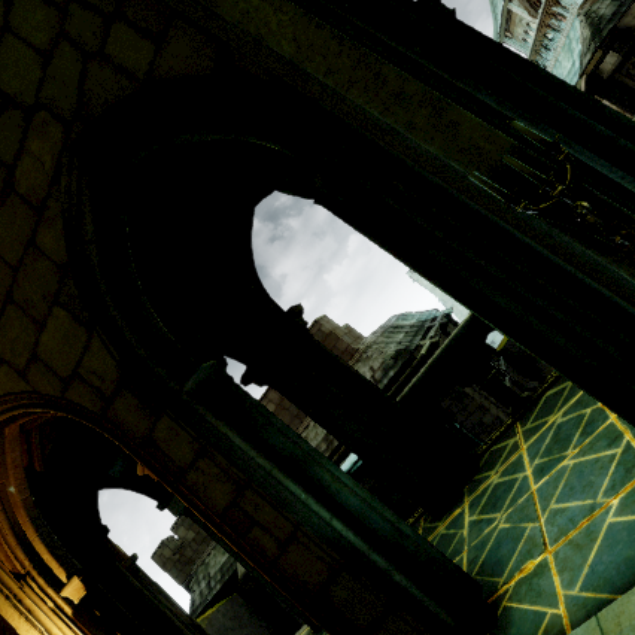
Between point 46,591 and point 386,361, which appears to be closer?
point 46,591

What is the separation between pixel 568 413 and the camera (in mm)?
5174

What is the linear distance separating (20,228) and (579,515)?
16.6 ft

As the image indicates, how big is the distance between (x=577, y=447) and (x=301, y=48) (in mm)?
3978

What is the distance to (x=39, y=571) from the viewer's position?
15.4 feet

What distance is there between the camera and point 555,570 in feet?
11.1

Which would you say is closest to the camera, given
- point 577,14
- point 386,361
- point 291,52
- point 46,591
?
point 291,52

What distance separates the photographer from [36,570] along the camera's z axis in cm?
470

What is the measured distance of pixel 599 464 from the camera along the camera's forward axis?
12.9 feet

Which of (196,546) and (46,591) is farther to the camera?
(196,546)

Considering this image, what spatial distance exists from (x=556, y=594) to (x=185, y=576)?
22009 millimetres

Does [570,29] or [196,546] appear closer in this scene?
[570,29]

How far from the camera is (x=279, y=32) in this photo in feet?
9.88

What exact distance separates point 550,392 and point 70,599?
606cm

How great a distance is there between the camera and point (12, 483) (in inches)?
191

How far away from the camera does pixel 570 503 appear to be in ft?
12.7

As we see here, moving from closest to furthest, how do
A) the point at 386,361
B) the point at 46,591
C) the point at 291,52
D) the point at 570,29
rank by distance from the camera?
the point at 291,52 < the point at 46,591 < the point at 386,361 < the point at 570,29

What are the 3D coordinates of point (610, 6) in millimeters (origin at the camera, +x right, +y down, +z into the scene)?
(8951, -9488, 16527)

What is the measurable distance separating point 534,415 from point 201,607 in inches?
752

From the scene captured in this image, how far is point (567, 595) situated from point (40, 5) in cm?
560

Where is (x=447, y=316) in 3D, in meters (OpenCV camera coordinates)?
(6.23, 0.14, 24.03)

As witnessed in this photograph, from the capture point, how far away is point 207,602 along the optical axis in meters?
19.1

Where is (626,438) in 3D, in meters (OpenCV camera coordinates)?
(2.38, 0.98, 3.87)
